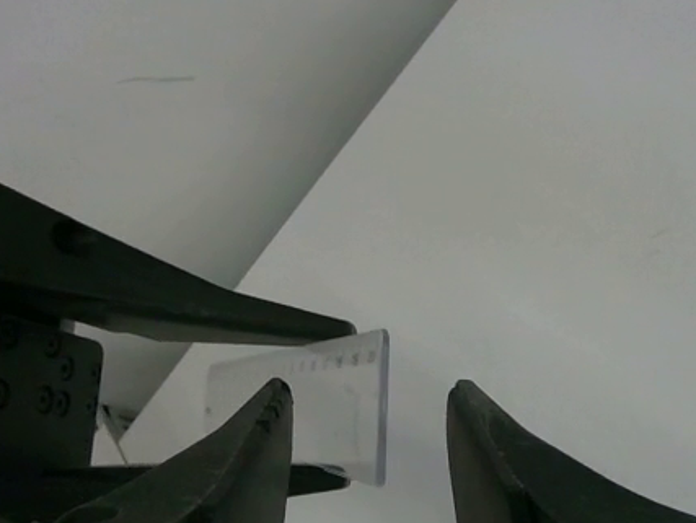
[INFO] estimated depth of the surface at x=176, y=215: 28.9 inches
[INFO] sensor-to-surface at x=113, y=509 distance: 3.0 inches
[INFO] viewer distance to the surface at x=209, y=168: 28.7 inches
